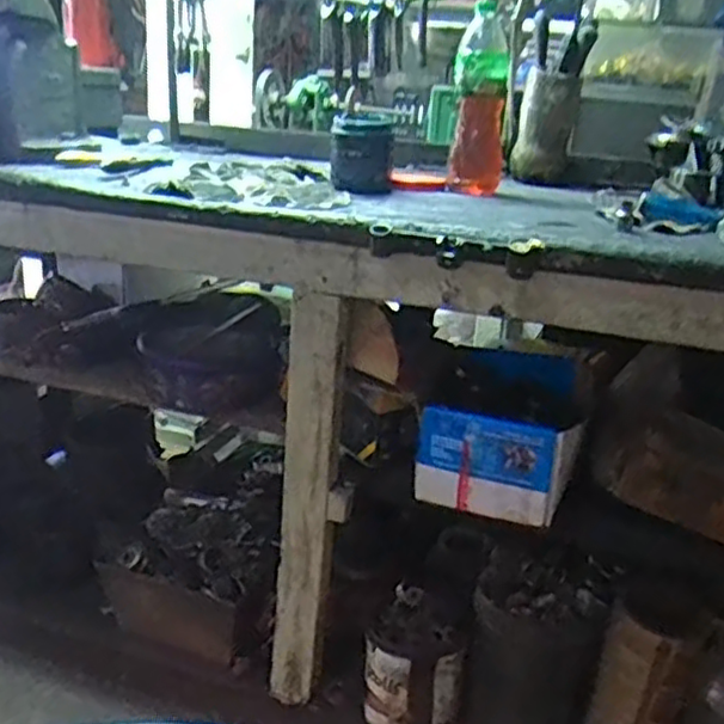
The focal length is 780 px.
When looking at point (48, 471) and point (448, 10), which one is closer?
point (448, 10)

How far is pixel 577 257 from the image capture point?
866 mm

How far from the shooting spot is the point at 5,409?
1.57m

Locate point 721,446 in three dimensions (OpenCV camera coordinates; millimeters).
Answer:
(415, 97, 903)

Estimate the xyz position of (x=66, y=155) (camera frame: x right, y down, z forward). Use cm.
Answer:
(-46.3, -32.3, 121.6)

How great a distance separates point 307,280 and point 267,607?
57.4 centimetres

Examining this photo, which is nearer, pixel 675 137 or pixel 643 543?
pixel 643 543

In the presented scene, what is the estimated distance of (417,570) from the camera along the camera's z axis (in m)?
1.31

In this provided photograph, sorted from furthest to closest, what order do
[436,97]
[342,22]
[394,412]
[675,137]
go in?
[436,97]
[342,22]
[675,137]
[394,412]

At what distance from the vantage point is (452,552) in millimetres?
1299

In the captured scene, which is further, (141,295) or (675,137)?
(141,295)

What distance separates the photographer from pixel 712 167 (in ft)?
3.88

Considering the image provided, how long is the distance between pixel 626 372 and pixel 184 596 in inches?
29.69

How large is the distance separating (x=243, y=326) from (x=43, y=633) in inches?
25.21

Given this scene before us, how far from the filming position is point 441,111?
5.049 ft

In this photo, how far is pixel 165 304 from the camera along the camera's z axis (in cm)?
148.2

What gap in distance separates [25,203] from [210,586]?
631mm

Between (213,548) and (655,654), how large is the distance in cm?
66.3

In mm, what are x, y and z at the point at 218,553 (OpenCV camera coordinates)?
(-228, 304, 1244)

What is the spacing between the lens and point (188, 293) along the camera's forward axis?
1510 millimetres

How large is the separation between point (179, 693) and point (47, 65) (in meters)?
1.03

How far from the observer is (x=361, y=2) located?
132.2cm

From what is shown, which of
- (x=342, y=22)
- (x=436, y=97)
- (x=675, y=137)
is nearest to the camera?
(x=675, y=137)
